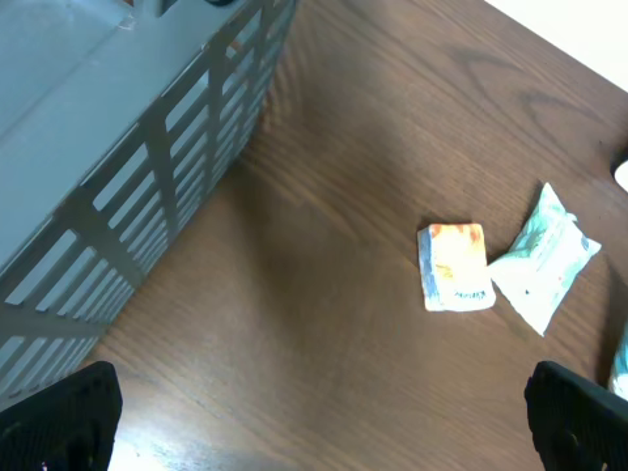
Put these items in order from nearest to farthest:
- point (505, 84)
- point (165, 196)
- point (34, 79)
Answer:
point (165, 196) < point (34, 79) < point (505, 84)

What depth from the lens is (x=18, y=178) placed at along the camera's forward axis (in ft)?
0.275

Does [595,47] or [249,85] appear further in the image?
[595,47]

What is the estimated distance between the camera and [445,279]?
35.9 centimetres

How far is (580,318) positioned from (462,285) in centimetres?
14.2

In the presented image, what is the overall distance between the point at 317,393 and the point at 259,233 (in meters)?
0.139

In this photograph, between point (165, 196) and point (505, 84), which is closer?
point (165, 196)

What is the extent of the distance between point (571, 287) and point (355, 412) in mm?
248

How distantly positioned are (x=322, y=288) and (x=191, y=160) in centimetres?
18.7

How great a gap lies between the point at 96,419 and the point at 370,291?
0.976ft

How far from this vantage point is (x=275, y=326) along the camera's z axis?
34.5 cm

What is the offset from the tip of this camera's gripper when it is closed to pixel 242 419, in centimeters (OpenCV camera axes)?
(-5.4, 10.5, 22.6)

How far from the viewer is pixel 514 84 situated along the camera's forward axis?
0.472m

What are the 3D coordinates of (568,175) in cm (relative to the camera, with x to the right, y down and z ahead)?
(27.3, -6.4, 44.9)

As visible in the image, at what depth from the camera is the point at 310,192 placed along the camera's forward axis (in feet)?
1.262

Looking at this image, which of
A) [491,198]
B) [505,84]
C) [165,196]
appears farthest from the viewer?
[505,84]

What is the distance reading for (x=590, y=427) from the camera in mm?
71

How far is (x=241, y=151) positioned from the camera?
1.235 ft

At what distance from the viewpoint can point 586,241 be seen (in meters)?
0.394

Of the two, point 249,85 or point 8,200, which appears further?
point 249,85

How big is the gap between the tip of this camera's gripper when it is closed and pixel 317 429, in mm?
262

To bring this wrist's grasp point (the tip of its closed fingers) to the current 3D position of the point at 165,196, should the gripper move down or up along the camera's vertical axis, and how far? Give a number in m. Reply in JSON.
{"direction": "up", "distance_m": 0.053}

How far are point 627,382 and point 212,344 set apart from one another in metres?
0.348

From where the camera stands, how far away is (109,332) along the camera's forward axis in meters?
0.319

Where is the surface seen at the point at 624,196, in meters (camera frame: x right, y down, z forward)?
(0.341, -0.042, 0.457)

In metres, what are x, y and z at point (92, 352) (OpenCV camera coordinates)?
(-0.163, 0.086, 0.312)

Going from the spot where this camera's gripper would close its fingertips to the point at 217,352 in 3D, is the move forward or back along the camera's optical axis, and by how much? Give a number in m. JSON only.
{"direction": "forward", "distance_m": 0.236}
